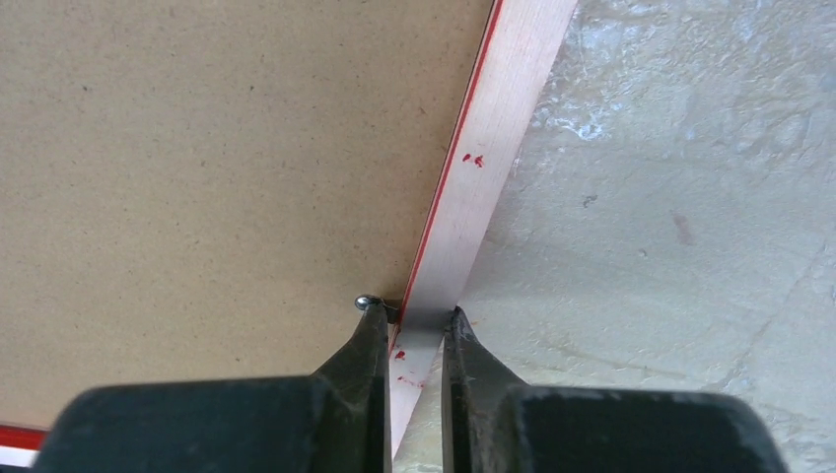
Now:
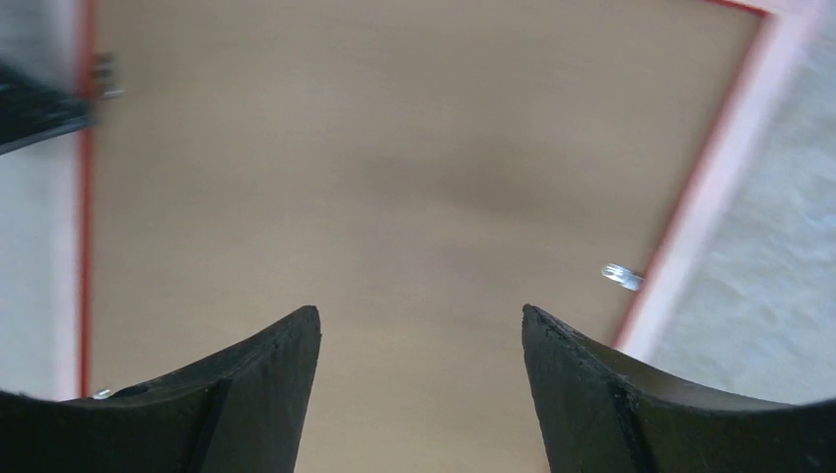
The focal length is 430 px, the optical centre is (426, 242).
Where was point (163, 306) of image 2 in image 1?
out of view
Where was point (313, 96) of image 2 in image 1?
out of view
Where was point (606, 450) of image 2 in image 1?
on the gripper
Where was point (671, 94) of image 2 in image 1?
out of view
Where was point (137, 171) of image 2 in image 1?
out of view
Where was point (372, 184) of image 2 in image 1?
out of view
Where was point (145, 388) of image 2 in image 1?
on the gripper
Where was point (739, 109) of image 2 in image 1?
out of view
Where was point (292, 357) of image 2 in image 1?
on the gripper
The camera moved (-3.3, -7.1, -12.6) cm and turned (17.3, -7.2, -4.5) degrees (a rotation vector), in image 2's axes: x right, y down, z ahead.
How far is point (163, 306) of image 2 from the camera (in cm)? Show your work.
Same point in image 1: out of view, so can't triangulate
Estimated depth: about 27.6 cm
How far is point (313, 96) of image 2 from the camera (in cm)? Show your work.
Same point in image 1: out of view, so can't triangulate
Estimated depth: about 21.9 cm
